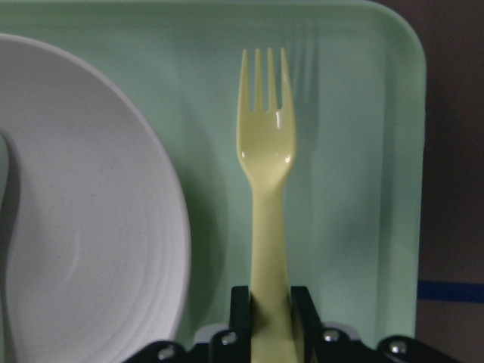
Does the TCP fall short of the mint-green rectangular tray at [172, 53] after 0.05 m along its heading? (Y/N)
N
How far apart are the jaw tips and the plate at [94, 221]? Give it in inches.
approx. 3.9 in
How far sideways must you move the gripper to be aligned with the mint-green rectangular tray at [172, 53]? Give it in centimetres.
left: 4.9 cm
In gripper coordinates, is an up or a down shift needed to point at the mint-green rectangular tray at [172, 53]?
up
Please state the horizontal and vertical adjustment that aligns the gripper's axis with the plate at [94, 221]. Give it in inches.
left: 3.5 in; up: 1.4 in
